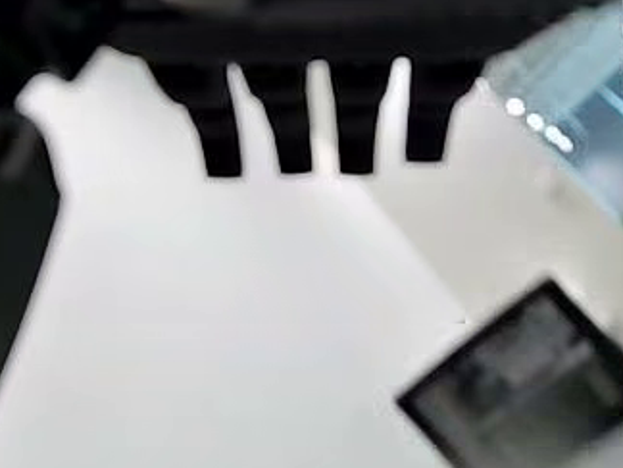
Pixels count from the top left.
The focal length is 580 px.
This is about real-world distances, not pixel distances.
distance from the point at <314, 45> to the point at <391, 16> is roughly 11 mm
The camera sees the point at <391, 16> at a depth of 66 mm.
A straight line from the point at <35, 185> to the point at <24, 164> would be 3 mm long.
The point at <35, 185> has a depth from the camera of 64 mm.
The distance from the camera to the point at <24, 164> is 61 mm.
